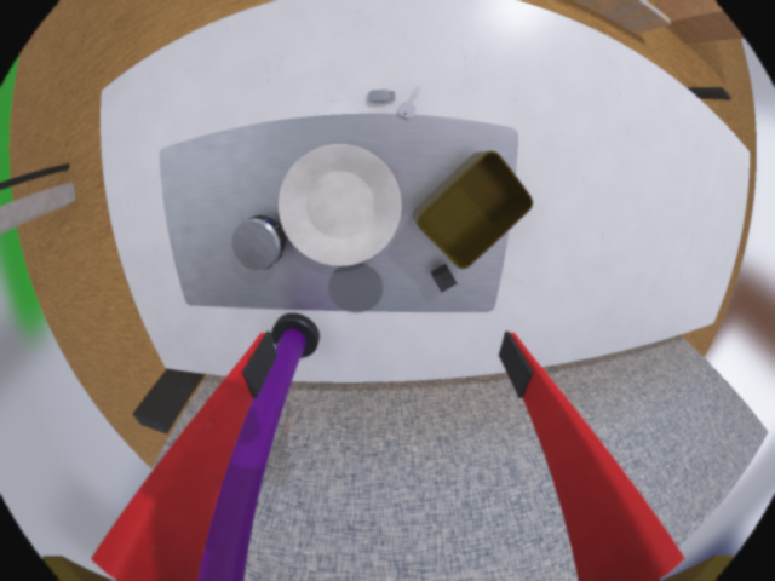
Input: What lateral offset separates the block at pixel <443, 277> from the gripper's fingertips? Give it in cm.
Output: 9 cm right.
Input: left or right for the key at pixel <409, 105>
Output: Right.
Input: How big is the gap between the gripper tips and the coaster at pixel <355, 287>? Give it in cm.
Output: 33 cm.
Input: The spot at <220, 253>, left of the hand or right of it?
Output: Left.
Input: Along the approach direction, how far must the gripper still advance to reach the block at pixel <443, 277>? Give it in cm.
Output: 28 cm.
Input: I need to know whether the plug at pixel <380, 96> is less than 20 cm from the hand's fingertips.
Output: No.
